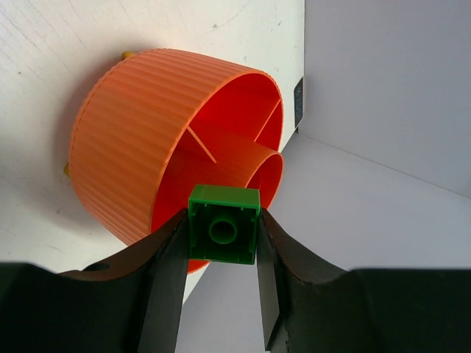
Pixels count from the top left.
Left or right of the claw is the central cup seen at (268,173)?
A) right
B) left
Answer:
A) right
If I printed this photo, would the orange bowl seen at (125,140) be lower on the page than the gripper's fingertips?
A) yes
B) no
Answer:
B) no
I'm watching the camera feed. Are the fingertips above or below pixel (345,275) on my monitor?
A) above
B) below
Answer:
A) above
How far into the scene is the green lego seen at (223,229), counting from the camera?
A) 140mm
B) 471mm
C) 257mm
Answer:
A) 140mm
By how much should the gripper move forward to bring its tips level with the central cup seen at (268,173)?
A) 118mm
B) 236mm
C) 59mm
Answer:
C) 59mm
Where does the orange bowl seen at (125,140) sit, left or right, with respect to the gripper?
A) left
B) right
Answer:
A) left
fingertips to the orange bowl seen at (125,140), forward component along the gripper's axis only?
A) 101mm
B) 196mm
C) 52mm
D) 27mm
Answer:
D) 27mm
